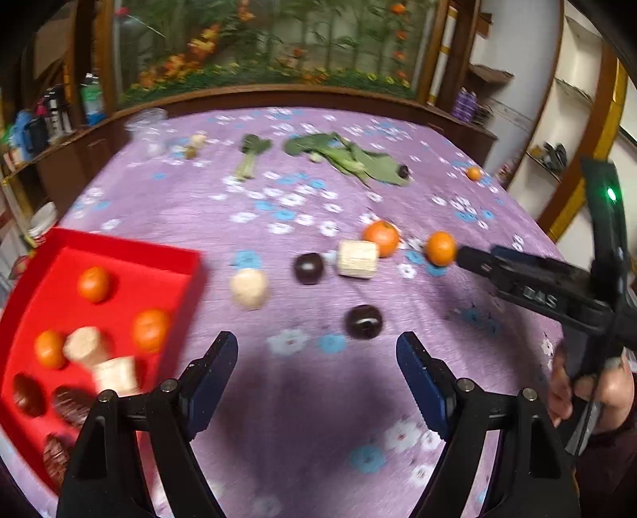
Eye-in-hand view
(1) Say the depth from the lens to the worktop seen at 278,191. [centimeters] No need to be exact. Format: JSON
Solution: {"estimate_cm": 29}
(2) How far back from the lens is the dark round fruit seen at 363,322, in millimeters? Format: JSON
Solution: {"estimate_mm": 169}
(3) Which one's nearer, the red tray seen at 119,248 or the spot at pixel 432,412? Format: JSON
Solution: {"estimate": "spot at pixel 432,412"}
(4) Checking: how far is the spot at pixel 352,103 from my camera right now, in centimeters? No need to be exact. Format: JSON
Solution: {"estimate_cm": 109}
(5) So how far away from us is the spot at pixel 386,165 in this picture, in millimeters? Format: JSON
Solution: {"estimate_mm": 377}
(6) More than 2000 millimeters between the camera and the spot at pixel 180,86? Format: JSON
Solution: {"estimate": false}
